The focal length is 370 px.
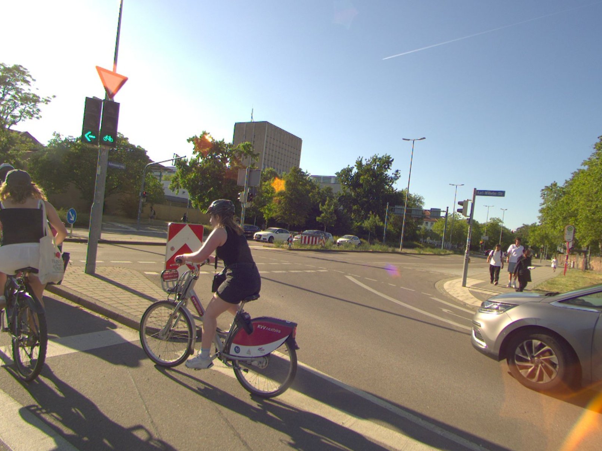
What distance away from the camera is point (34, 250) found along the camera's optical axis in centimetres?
319

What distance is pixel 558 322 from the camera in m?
4.23

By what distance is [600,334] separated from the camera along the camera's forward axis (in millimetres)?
3983

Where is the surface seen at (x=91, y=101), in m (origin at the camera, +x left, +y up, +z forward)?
(3.78, 2.16, 6.99)

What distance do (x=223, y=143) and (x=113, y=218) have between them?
15119 mm

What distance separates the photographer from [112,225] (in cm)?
3224

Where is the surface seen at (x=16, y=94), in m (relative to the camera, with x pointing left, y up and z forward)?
(34.77, 15.44, 47.71)

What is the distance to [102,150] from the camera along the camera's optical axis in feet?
23.6

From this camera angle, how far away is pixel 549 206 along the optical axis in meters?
55.9

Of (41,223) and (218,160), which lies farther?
(218,160)

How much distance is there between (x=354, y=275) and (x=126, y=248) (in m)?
8.70

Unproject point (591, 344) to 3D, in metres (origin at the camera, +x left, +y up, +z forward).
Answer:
(-3.27, -1.29, 3.99)

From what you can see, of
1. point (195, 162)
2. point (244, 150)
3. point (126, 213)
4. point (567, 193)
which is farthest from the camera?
point (567, 193)

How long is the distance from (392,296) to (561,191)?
197 ft

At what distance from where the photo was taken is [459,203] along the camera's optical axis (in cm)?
1355

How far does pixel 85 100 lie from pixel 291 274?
6.91 meters

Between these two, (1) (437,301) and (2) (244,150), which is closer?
(1) (437,301)

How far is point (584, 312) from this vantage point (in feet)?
13.6

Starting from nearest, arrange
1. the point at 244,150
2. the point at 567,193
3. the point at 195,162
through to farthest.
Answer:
the point at 195,162 < the point at 244,150 < the point at 567,193

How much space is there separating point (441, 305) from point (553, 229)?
58.4 meters

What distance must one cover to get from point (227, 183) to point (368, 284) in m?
36.1

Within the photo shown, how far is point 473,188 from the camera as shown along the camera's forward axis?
1320 cm

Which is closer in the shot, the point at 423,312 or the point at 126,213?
the point at 423,312
